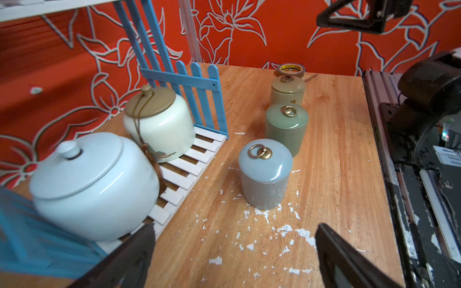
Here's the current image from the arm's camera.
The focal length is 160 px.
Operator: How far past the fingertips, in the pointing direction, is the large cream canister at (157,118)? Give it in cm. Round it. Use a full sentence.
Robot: Along the gripper's pointing direction, the large cream canister at (157,118) lies ahead of the fingertips by 21 cm.
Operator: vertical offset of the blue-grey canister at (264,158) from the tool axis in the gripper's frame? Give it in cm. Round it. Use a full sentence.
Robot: The up/down offset of the blue-grey canister at (264,158) from the tool axis, in the tool frame, is 4 cm down.
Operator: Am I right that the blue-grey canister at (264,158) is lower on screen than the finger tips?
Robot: No.
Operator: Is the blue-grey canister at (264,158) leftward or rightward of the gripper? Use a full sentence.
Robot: Measured against the claw, the blue-grey canister at (264,158) lies right.
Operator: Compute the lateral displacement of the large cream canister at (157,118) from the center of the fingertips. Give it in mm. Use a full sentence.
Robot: The sideways correction needed to align the end effector with the large cream canister at (157,118) is 136 mm left.
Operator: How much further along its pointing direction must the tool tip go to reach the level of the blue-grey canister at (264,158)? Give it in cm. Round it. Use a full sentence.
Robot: Measured along the approach axis, the fingertips are short of the blue-grey canister at (264,158) by 13 cm.
